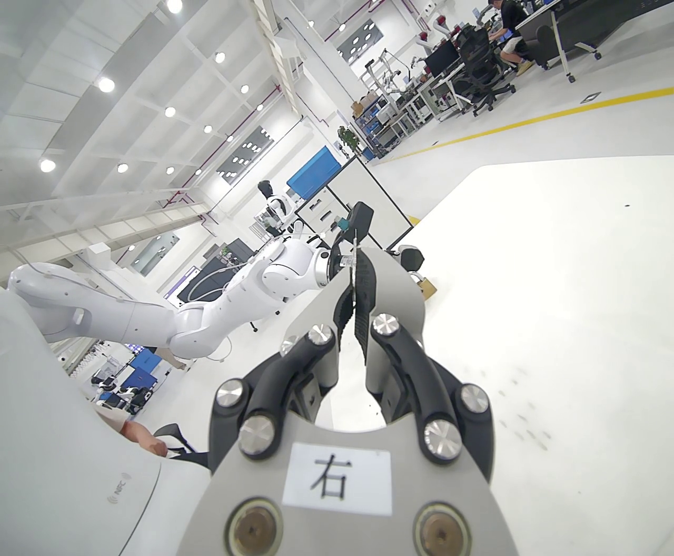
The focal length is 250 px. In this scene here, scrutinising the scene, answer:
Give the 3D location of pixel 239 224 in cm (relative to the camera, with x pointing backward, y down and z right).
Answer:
(-674.7, -111.8, -270.8)

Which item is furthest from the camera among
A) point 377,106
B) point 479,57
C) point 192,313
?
point 377,106

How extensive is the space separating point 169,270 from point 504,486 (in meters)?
7.496

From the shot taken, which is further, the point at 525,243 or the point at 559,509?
the point at 525,243

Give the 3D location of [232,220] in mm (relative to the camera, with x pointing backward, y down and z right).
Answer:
(-6752, -1235, -2915)

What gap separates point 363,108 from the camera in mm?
5848

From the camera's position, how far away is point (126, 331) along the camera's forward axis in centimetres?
47.1

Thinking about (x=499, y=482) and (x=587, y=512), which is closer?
(x=587, y=512)

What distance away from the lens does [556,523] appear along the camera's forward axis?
0.521 ft

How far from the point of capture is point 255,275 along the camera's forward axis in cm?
49.1

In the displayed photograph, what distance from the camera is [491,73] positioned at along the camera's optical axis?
3655mm

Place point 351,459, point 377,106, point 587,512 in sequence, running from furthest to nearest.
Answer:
point 377,106, point 587,512, point 351,459

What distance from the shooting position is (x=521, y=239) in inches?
15.15

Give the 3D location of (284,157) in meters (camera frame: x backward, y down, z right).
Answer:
(-6.449, -2.805, -1.436)

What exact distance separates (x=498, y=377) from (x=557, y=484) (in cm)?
10.6

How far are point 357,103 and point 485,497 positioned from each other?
7001 millimetres

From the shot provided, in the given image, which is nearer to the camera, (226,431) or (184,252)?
(226,431)

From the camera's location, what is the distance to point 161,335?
51.5 centimetres

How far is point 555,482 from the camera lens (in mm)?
177

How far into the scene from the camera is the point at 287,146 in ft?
21.010

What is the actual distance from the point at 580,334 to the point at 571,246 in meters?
0.131

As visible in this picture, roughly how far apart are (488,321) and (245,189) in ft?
23.101

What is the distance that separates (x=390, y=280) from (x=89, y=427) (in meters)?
0.484
